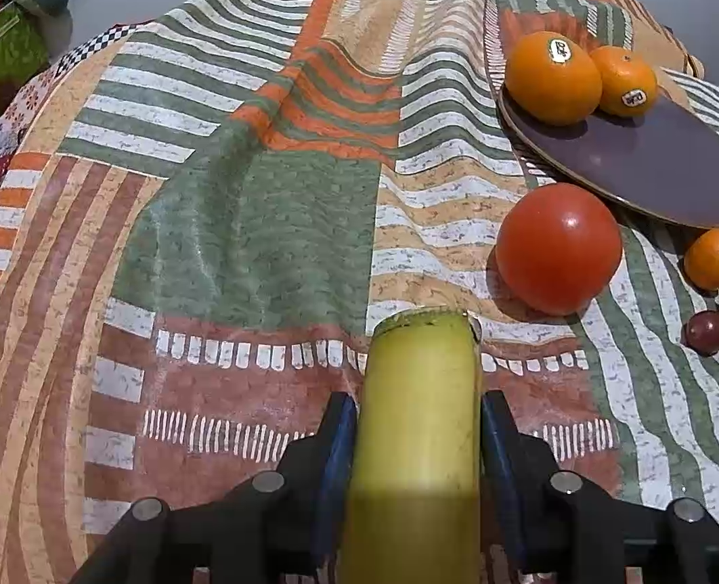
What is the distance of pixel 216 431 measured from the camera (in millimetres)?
131

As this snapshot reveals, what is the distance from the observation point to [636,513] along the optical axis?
60mm

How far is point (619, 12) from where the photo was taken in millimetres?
373

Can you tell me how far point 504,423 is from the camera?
0.097m

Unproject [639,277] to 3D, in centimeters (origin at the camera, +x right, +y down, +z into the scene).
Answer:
(12.9, -0.7, 16.2)

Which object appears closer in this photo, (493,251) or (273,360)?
(273,360)

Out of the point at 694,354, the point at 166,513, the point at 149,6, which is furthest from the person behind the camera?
the point at 149,6

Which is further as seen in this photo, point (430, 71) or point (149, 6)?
point (149, 6)

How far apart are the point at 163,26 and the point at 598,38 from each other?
44.2 centimetres

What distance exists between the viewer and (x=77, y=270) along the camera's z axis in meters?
0.169

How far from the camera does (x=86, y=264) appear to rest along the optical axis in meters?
0.172

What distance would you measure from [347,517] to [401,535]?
0.015m

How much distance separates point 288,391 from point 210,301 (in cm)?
4.6

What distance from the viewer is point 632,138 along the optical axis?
23.5 cm

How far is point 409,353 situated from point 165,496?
9.7 centimetres

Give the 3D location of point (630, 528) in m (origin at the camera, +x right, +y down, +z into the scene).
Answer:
(0.049, 0.045, 0.057)

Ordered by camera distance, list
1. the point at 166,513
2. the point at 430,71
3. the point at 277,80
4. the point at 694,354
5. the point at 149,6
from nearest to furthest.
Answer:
the point at 166,513 → the point at 694,354 → the point at 277,80 → the point at 430,71 → the point at 149,6

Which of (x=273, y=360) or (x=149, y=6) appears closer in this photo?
(x=273, y=360)

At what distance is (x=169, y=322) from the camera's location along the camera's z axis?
0.145 metres

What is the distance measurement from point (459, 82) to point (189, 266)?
18.7 centimetres

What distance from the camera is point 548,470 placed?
0.255ft

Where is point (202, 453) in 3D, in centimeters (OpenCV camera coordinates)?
(-5.5, 5.4, 12.7)

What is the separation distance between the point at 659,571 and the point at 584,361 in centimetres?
9.8
